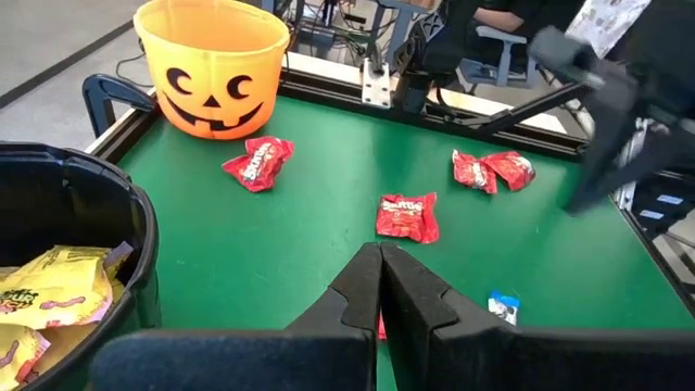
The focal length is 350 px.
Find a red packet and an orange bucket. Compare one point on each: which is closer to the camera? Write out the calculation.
Red packet: at (406, 221), depth ≈ 42.6 cm
Orange bucket: at (215, 41), depth ≈ 50.4 cm
Comparison: 42.6 < 50.4
Answer: red packet
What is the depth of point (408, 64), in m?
0.539
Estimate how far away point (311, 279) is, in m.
0.355
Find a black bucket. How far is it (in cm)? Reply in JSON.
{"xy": [73, 204], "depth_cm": 25.2}
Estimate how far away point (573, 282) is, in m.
0.425
